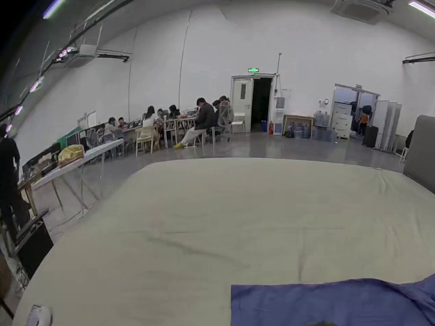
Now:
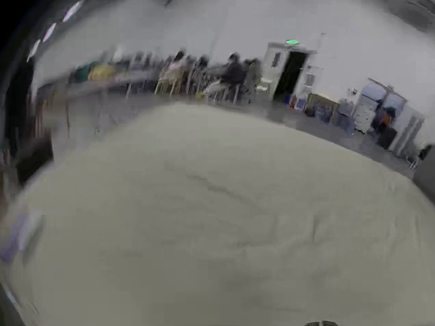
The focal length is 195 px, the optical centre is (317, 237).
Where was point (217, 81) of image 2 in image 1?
[192, 127]
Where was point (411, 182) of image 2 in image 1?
[402, 175]
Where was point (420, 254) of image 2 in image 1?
[426, 253]
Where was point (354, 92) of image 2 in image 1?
[325, 102]
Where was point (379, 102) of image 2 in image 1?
[353, 104]
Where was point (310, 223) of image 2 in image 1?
[296, 259]
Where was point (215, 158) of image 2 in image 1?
[193, 214]
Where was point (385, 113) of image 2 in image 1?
[362, 114]
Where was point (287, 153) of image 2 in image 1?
[265, 186]
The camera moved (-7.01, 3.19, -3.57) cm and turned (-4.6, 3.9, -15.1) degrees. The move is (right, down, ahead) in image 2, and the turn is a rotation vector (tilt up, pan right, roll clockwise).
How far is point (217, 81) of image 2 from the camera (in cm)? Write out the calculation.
Match in image 1: (192, 127)
Lens distortion: too large to triangulate
Depth by eye ≈ 303.7 cm
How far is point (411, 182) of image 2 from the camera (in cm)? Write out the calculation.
Match in image 1: (402, 175)
Lens distortion: too large to triangulate
Depth by eye ≈ 140.7 cm
